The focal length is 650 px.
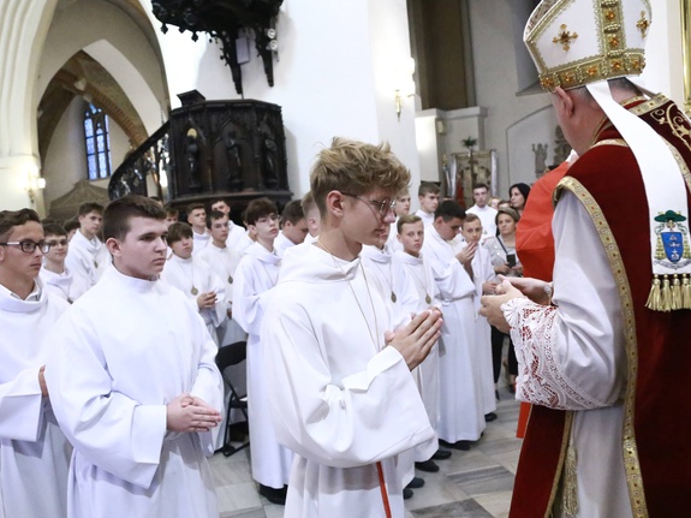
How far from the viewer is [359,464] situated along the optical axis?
1.76 meters

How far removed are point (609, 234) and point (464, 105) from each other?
14587mm

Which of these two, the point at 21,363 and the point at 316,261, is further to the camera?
the point at 21,363

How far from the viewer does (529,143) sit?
1500 cm

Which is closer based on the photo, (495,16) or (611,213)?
(611,213)

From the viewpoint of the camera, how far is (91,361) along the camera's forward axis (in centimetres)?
221

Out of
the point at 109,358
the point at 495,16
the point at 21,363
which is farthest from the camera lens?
the point at 495,16

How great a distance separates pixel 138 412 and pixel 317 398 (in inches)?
31.3

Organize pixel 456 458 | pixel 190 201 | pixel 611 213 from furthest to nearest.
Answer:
1. pixel 190 201
2. pixel 456 458
3. pixel 611 213

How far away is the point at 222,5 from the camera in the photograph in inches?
329

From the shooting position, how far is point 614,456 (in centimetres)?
178

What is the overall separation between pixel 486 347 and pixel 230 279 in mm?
2694

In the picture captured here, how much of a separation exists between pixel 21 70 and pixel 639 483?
1547 cm

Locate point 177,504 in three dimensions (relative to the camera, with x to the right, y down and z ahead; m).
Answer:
(-0.60, 0.88, 2.28)

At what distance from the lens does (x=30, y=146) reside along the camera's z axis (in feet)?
48.9

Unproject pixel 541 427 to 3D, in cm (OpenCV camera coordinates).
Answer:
(56, 48, 189)

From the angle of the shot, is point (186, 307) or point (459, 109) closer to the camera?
point (186, 307)

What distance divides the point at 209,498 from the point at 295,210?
124 inches

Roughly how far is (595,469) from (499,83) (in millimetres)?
14591

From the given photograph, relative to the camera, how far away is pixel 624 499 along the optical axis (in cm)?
178

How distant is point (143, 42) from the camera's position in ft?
58.0

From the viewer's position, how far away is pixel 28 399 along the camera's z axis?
253cm

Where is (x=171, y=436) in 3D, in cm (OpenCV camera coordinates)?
(-63, 64, 231)
